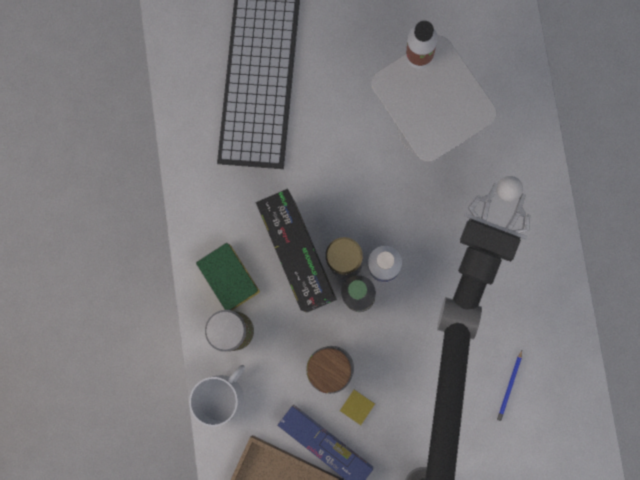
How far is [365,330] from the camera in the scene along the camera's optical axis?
5.114ft

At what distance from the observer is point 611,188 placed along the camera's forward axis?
243.9 cm

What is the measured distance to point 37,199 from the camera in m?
2.54

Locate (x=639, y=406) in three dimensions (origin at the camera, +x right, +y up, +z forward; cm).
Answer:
(91.3, -47.6, 236.3)

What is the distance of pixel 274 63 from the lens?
1.61 m

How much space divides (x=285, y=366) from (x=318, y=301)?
0.667 feet

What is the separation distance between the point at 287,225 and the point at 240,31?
1.438 ft

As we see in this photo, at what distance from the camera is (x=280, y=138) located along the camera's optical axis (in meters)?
1.59

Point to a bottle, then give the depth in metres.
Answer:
(421,45), 1.304 metres

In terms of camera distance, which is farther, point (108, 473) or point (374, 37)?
point (108, 473)

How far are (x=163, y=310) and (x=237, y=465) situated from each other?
1.03 meters

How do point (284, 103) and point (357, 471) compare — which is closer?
point (357, 471)

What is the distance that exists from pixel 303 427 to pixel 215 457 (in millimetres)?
183

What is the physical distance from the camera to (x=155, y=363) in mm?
2462

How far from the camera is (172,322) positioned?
97.36 inches

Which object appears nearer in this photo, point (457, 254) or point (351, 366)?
point (351, 366)

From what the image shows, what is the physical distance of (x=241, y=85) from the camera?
1.61 m

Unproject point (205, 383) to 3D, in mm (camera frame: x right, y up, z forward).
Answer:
(-216, -271, 1562)
